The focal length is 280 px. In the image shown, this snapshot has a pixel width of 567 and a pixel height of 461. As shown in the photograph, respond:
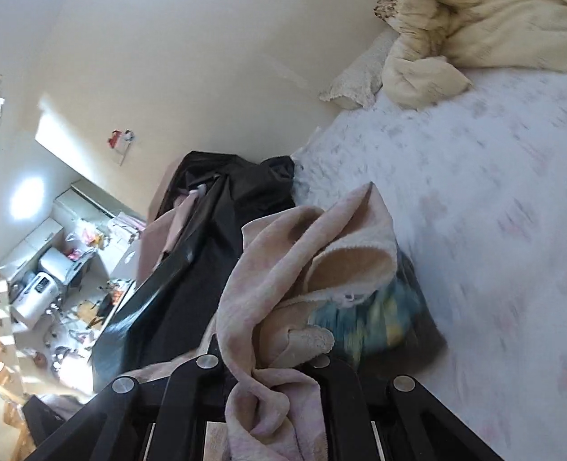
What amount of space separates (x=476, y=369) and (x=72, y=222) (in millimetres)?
3166

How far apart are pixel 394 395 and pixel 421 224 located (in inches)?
14.68

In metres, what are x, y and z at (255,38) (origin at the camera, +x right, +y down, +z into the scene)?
(-0.112, -0.890, 1.045)

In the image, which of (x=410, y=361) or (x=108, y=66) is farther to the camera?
(x=108, y=66)

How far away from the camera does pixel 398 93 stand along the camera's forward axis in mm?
601

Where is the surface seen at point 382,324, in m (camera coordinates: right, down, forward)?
(0.098, 0.091, 0.246)

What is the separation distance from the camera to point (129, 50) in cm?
101.1

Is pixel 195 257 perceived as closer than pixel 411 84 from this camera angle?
No

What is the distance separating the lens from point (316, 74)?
1.130 metres

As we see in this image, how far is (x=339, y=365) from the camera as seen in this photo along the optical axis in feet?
0.256

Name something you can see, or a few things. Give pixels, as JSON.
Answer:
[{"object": "cream quilt", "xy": [499, 19]}, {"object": "floral white bedsheet", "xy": [522, 230]}]

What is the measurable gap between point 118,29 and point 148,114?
0.530 m

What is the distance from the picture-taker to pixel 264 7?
0.962 m

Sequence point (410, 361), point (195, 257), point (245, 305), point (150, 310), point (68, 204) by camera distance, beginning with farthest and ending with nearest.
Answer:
point (68, 204)
point (195, 257)
point (150, 310)
point (410, 361)
point (245, 305)

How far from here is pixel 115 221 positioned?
2.495 meters

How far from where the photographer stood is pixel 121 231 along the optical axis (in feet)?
8.155

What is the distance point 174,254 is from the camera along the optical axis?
68.9cm

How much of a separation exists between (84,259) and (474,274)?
300.4cm
